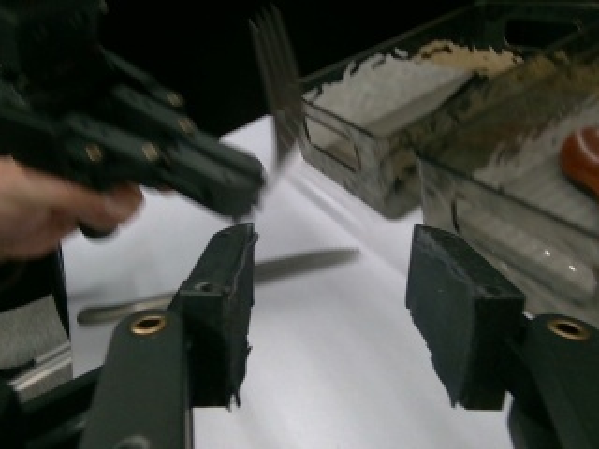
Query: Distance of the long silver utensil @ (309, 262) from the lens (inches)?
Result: 12.1 in
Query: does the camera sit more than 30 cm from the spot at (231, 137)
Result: yes
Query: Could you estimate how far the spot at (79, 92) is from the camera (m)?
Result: 0.189 m
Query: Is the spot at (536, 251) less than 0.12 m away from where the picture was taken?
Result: no
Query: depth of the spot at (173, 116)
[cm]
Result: 20.0 cm
